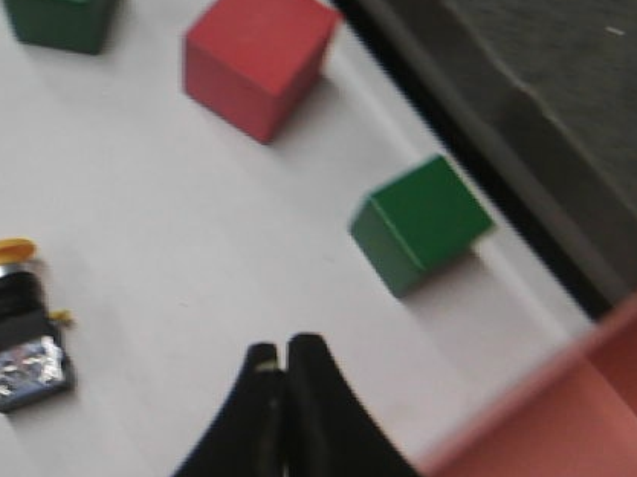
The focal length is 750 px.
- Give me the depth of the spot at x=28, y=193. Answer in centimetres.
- 39.6 cm.
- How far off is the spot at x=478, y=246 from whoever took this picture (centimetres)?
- 42.8 cm.
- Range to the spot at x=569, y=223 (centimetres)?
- 39.1 cm.
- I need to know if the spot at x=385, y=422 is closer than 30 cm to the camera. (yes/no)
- No.
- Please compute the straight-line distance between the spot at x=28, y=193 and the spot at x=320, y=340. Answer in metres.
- 0.326 m.
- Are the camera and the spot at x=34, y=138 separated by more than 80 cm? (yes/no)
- No.
